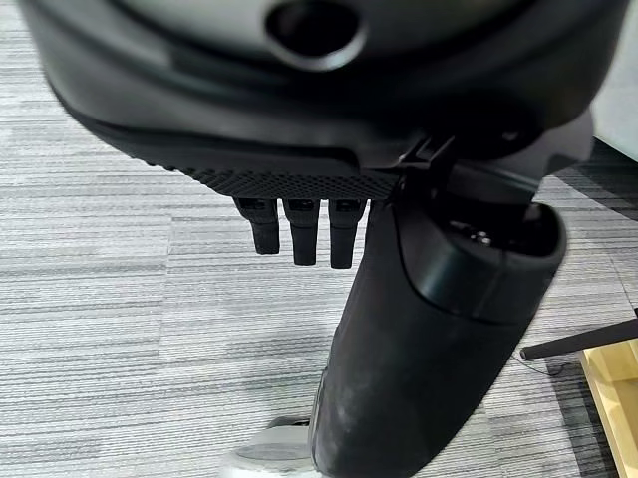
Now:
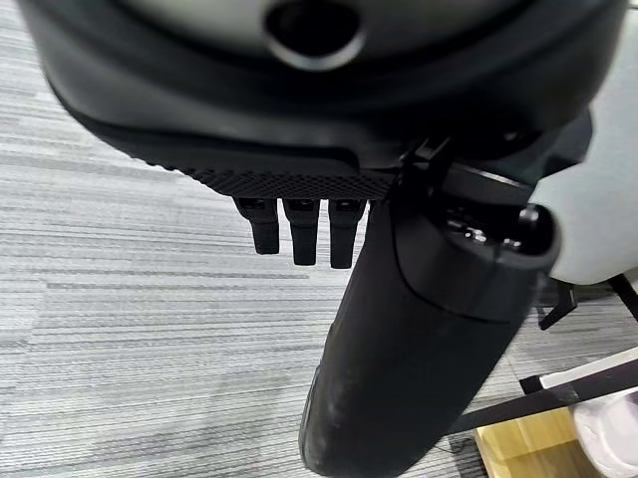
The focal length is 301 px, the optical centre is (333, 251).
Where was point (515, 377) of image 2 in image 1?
[630, 305]
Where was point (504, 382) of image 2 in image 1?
[616, 310]
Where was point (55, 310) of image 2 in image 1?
[181, 240]
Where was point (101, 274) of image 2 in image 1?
[210, 209]
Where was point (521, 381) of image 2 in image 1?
[635, 310]
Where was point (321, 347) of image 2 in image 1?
hidden
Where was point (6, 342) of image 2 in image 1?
[150, 266]
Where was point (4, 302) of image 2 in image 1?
[142, 235]
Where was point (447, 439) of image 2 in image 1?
[543, 362]
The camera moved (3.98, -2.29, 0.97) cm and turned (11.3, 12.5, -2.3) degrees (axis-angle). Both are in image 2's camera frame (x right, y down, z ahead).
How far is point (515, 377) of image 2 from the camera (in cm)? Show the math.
In image 1: (630, 305)
Lens distortion: small
Without the rotation = (630, 305) rotated by (-11.3, -12.5, 2.3) degrees = (530, 364)
Parallax in x = 530 - 515 = 15 px
Pixels from centre = 530 - 333 = 197 px
Depth = (focal length * move right - pixels from centre * move ahead) / parallax = (301 * 3.98 - 197 * 0.97) / 15 = (1197.98 - 191.09) / 15 = 1006.89 / 15 = 67.1 cm
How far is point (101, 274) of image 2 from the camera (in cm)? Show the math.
In image 1: (210, 209)
Lens distortion: small
Without the rotation = (210, 209) rotated by (-11.3, -12.5, 2.3) degrees = (127, 261)
Parallax in x = 127 - 101 = 26 px
Pixels from centre = 127 - 333 = -206 px
Depth = (focal length * move right - pixels from centre * move ahead) / parallax = (301 * 3.98 - (-206) * 0.97) / 26 = (1197.98 - (-199.82)) / 26 = 1397.8 / 26 = 53.8 cm
